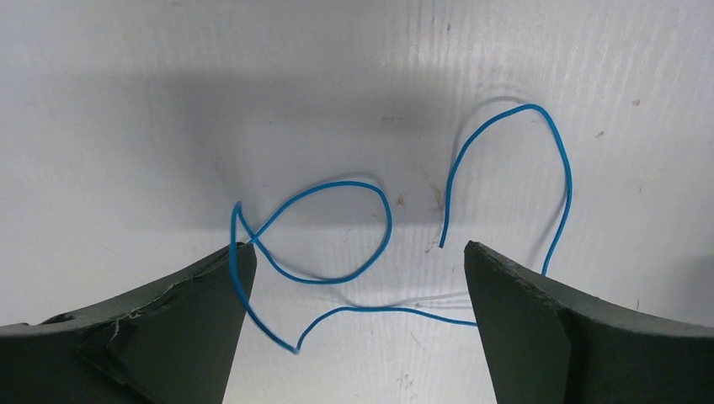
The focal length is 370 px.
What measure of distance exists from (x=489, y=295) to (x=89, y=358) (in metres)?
0.107

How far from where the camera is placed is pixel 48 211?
158mm

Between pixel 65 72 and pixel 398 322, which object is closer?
pixel 65 72

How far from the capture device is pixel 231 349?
0.125 meters

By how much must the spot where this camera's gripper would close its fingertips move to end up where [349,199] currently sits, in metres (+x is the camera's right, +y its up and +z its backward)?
(-0.004, 0.021, -0.010)

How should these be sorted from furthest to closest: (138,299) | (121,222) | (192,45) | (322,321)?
1. (322,321)
2. (121,222)
3. (192,45)
4. (138,299)

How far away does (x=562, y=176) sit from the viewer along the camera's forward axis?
157 mm

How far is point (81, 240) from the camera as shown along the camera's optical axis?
0.541 feet

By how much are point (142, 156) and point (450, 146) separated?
12.6 centimetres

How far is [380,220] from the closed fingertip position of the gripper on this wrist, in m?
0.021

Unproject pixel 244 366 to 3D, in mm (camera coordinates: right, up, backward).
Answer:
(-66, -90, -203)

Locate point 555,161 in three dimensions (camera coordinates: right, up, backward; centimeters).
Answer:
(8.2, 1.9, -15.4)

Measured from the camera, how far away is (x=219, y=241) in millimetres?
167

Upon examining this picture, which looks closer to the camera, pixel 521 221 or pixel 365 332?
pixel 521 221

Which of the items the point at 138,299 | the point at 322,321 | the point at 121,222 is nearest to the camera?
the point at 138,299

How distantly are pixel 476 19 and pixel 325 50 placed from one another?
55 mm

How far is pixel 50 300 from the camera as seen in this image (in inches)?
7.06

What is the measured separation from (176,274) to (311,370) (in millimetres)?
127

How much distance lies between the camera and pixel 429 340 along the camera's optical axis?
0.198 m

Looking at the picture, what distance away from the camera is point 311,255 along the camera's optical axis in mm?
171

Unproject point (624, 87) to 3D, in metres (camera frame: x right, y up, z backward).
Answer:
(0.102, 0.046, -0.141)

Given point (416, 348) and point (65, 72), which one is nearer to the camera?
point (65, 72)

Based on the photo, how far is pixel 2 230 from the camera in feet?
0.530

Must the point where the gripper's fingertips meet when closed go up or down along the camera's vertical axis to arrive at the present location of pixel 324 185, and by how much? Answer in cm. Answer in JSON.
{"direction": "up", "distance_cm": 2.7}

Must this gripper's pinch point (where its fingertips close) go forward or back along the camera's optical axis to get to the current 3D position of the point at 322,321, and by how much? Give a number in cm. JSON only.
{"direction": "forward", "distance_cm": 4.1}

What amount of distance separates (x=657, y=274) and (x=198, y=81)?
0.230 metres

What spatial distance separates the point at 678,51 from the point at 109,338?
197 millimetres
